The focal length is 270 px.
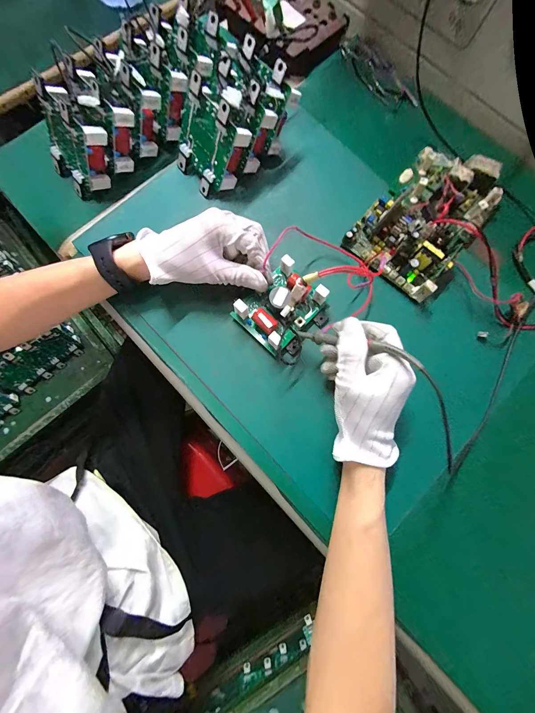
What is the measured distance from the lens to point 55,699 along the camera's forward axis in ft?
0.699

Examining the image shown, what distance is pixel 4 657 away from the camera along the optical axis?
0.688ft

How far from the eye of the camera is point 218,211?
0.277 metres

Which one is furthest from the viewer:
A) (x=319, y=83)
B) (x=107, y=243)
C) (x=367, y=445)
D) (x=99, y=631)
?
(x=319, y=83)

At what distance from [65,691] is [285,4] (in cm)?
81.6

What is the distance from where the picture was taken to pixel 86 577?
311 mm

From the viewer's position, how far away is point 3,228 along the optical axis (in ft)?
2.459

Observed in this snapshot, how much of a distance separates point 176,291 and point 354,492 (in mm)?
286

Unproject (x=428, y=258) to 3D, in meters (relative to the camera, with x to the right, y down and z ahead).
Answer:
(0.182, -0.111, 0.308)

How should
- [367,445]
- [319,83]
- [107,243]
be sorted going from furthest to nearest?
1. [319,83]
2. [107,243]
3. [367,445]

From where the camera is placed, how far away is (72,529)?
1.002 ft

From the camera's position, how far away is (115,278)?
28.8cm

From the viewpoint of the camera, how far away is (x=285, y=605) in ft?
2.191

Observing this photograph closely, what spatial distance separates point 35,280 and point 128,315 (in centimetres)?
9.6

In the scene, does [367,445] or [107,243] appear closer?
[367,445]

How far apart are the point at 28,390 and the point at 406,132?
0.891 m

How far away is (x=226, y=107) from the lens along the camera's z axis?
11.00 inches

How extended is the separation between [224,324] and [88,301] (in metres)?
0.158

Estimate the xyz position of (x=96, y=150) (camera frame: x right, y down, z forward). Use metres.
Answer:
(-0.201, -0.242, 0.320)

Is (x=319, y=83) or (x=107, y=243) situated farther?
(x=319, y=83)

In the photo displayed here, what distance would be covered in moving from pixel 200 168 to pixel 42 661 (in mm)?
517

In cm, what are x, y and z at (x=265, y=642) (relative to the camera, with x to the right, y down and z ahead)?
(-0.4, 66.7, 63.7)

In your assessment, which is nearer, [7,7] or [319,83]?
[319,83]
